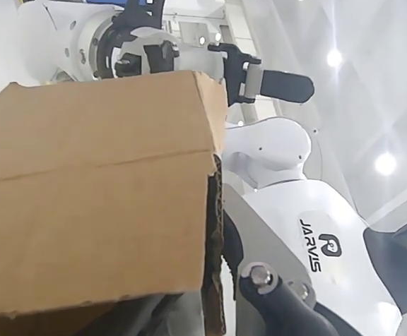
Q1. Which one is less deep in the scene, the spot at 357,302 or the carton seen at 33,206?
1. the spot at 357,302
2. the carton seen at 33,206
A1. 2. the carton seen at 33,206

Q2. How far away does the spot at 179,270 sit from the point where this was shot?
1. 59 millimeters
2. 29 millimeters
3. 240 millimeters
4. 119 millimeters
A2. 1. 59 millimeters

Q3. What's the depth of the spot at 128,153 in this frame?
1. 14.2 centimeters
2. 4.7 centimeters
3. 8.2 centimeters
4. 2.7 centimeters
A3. 3. 8.2 centimeters

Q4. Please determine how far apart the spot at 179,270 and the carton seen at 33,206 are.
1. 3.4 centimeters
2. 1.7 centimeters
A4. 1. 3.4 centimeters

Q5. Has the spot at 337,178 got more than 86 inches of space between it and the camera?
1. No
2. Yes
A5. 2. Yes

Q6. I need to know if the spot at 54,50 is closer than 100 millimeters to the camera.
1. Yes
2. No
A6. 2. No

